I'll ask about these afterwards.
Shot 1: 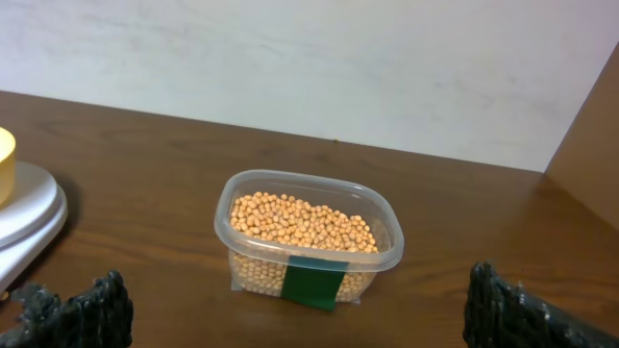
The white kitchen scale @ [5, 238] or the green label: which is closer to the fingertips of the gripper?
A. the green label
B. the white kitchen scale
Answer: A. the green label
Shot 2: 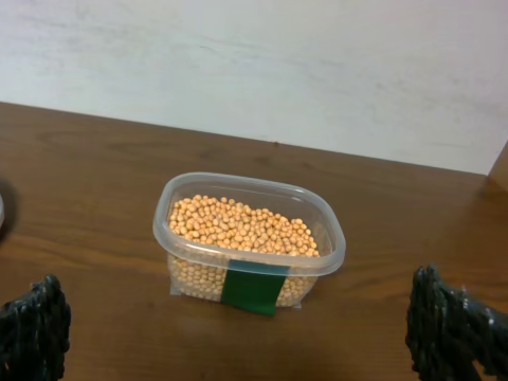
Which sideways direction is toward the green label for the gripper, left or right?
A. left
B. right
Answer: B. right
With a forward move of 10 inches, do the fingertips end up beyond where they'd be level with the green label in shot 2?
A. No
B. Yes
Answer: B. Yes
